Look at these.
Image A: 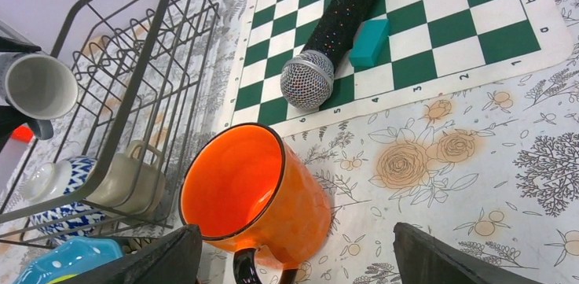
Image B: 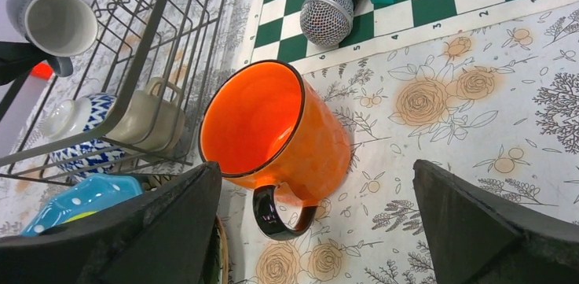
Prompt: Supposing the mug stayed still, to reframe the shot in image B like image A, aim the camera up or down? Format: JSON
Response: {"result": "up"}

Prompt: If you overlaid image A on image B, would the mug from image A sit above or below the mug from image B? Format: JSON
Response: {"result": "below"}

